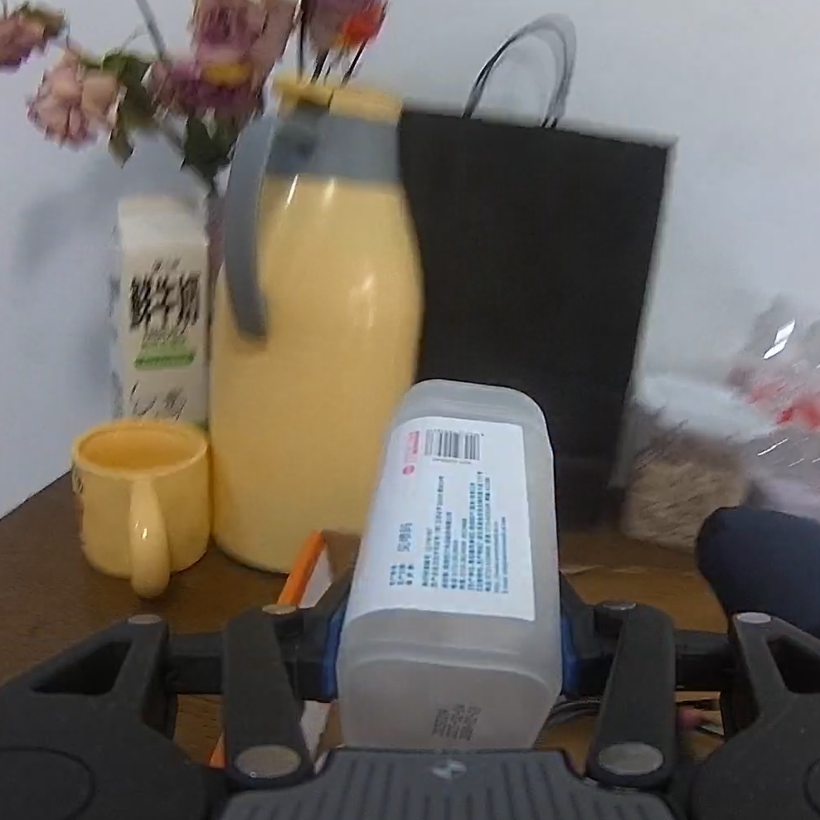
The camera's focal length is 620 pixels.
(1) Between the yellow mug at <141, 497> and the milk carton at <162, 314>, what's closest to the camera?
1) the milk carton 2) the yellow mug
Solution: 2
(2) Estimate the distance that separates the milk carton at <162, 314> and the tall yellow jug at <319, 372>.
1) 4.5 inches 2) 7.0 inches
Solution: 2
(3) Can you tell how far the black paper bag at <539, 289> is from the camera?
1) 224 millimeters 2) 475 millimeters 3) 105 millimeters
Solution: 2
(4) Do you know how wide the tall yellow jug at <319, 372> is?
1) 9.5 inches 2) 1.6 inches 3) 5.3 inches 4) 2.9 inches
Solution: 3
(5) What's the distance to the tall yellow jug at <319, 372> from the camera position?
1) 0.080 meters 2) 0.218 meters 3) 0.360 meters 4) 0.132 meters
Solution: 3
